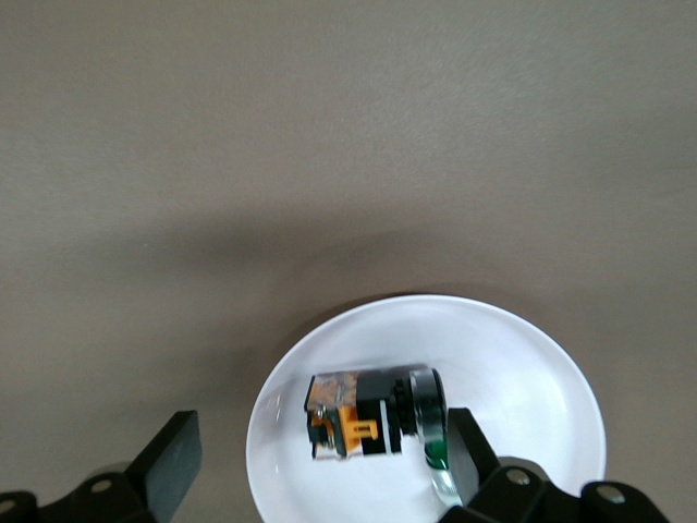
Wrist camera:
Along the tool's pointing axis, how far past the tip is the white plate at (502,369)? 5.4 centimetres
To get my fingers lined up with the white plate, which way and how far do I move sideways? 9.0 centimetres to the right
